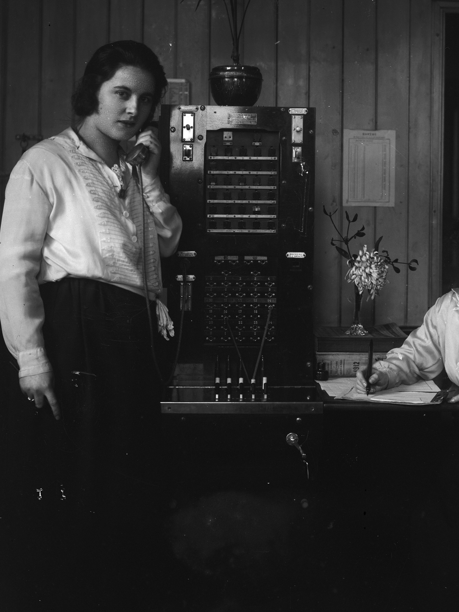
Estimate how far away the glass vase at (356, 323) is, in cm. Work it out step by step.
Edges: (357, 287), (347, 335)
Physical size ≈ 19.3 cm
Apparent size = sqrt((357 - 347)^2 + (335 - 287)^2) = 49 px
Focal length ≈ 730 px
Distance = focal length * physical size / apparent size = 730 * 19.3 / 49 = 287.5 cm
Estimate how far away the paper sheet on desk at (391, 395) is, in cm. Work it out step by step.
Edges: (321, 388), (438, 391)
Physical size ≈ 35.8 cm
Apparent size = sqrt((438 - 321)^2 + (391 - 388)^2) = 117 px
Distance = focal length * physical size / apparent size = 730 * 35.8 / 117 = 223.4 cm
